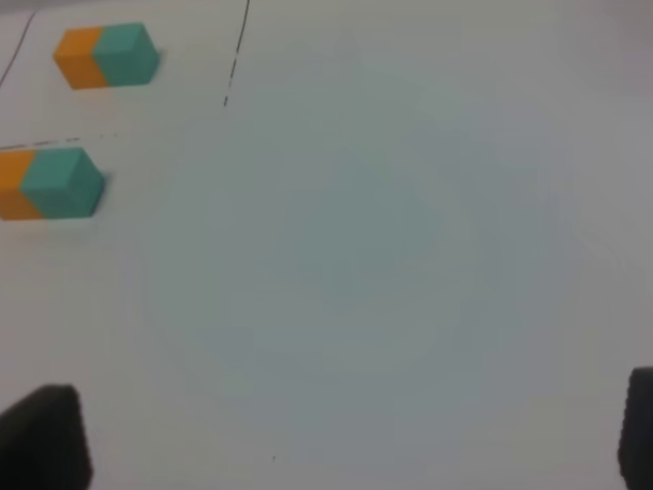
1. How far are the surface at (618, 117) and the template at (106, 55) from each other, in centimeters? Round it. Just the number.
43
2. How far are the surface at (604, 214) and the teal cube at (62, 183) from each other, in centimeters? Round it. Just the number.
38
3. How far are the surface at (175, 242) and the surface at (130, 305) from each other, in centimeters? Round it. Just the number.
6
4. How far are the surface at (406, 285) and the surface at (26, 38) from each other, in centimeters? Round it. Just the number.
53
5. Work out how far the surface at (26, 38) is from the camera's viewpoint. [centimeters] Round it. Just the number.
69
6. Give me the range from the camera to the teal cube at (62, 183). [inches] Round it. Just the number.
19
